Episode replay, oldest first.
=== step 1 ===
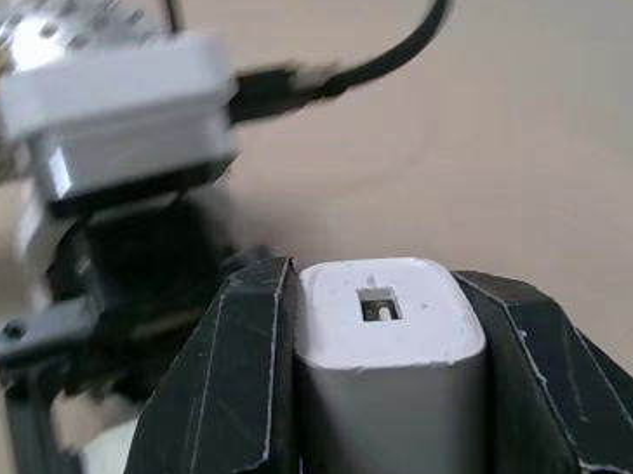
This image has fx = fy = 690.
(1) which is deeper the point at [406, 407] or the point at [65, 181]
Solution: The point at [65, 181].
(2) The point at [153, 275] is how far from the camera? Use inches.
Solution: Approximately 6.7 inches.
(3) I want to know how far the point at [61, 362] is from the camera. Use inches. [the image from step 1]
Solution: Approximately 6.6 inches.
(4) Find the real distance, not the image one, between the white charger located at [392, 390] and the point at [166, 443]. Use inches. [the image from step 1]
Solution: Approximately 1.0 inches.
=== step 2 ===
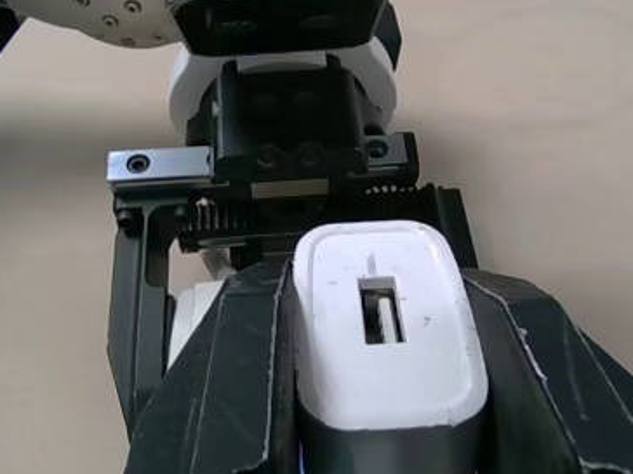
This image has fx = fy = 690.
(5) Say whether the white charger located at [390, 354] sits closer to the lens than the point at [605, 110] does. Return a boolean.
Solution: True
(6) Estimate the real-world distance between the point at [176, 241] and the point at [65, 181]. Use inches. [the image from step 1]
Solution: Approximately 1.8 inches.
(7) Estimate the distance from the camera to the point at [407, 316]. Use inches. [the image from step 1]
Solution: Approximately 3.2 inches.
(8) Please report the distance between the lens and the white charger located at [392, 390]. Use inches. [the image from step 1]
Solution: Approximately 2.9 inches.
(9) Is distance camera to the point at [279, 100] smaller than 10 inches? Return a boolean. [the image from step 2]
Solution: True
